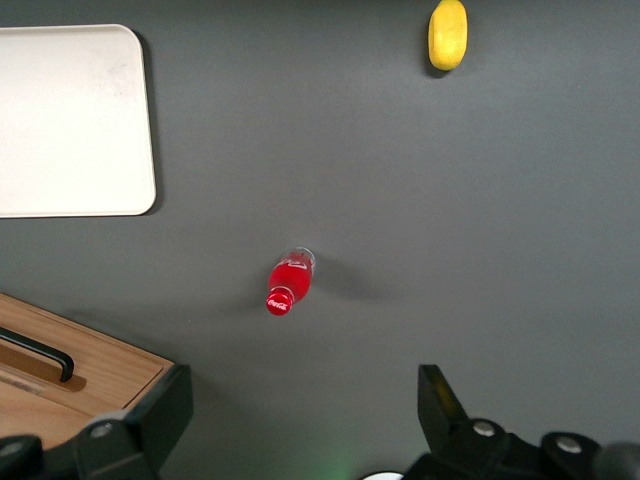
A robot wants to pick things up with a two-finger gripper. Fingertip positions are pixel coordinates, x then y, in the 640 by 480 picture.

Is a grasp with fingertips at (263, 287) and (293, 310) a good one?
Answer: Yes

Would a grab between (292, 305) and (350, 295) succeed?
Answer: No

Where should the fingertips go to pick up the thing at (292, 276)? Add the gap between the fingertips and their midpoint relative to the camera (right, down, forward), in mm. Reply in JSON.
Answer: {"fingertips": [[252, 290], [314, 293]], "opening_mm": 66, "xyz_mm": [-43, 55, 409]}

